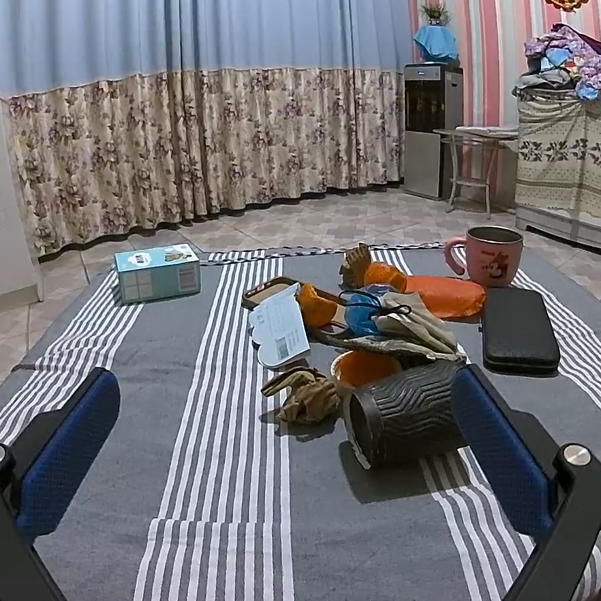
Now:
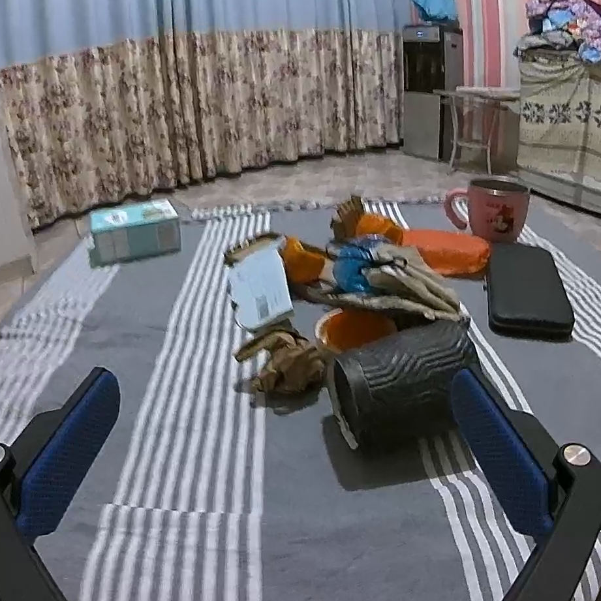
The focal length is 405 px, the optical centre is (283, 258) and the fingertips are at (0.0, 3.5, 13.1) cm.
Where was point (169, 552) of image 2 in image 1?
[212, 556]
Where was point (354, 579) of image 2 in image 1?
[369, 573]
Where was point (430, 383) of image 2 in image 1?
[431, 412]
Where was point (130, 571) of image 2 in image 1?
[178, 574]
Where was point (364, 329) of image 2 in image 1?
[374, 368]
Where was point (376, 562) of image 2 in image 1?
[388, 560]
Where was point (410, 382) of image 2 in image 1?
[414, 412]
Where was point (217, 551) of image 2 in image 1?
[254, 554]
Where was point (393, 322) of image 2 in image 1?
[399, 362]
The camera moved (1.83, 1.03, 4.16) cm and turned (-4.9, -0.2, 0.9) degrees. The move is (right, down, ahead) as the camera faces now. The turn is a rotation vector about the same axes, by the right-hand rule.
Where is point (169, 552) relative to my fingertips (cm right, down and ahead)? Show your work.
Match in image 1: (212, 556)
Lens distortion: too large to triangulate
Depth by eye ≈ 15.0 cm
Right of the camera ≈ -5.4 cm
Down from the camera ≈ 14.1 cm
Offset = (right, down, depth) - fingertips = (-5.4, 14.1, 15.0) - (0.0, 3.5, 13.1) = (-5.4, 10.6, 1.9) cm
If I closed now, would that point be between the fingertips? no
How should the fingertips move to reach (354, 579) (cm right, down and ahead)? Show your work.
Match in image 1: (369, 573)
Lens distortion: too large to triangulate
Depth by eye ≈ 13.6 cm
Right of the camera ≈ 3.2 cm
Down from the camera ≈ 14.3 cm
Offset = (right, down, depth) - fingertips = (3.2, 14.3, 13.6) - (0.0, 3.5, 13.1) = (3.2, 10.8, 0.5) cm
If I closed now, would that point be between the fingertips? no
